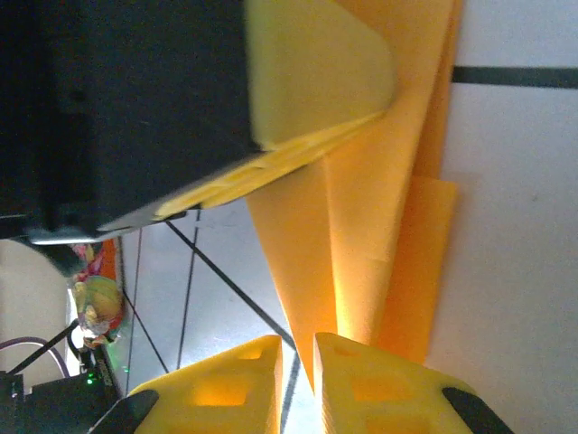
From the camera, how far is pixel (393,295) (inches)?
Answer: 4.0
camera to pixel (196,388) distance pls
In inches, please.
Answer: 2.7
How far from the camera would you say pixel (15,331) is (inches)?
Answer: 23.8
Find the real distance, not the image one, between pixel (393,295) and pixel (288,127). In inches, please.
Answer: 2.3
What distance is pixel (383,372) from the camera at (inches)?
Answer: 2.7
